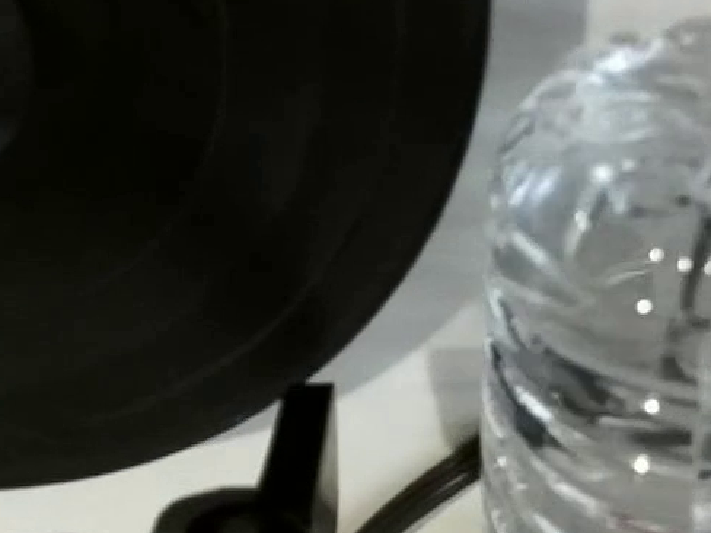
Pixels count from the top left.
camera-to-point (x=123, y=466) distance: 6.7 inches
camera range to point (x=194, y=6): 5.1 inches
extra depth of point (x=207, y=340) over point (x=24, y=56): 1.2 inches
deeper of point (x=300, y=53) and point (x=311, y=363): Point (x=311, y=363)
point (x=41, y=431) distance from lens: 6.4 inches
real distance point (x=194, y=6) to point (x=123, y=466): 3.0 inches
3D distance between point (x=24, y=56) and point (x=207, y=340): 1.9 inches
